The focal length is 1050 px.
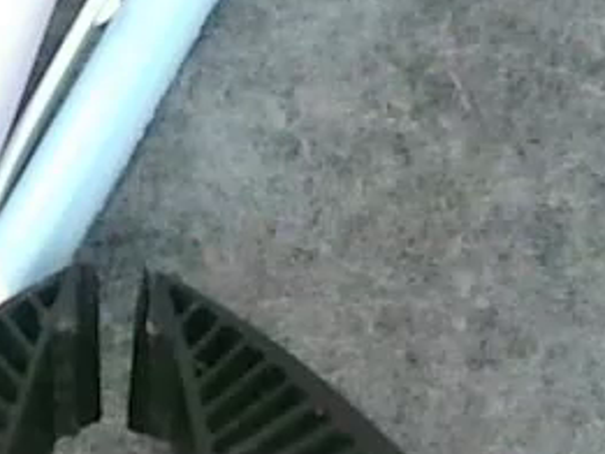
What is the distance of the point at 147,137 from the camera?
5.29 inches

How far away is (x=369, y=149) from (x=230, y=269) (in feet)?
0.081

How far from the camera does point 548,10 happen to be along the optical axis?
149 mm

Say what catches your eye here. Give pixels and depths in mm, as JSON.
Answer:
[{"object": "white pen", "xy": [15, 24], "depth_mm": 115}]

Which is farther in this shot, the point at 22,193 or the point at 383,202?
the point at 383,202

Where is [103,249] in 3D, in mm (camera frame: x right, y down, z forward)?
(-25, 3, 133)

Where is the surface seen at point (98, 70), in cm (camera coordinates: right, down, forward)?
(-2.5, -1.9, 12.5)

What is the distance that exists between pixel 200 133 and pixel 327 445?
51 millimetres

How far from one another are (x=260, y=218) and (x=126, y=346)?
0.078ft

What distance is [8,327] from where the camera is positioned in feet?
0.357

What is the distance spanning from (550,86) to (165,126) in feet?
0.176

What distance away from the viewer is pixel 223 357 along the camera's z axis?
0.109 m

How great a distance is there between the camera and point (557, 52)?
0.150 meters

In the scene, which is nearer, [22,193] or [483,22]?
[22,193]

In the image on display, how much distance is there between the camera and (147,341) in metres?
0.114

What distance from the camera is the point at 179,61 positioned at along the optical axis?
12.9cm

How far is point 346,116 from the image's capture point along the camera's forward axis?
0.141m
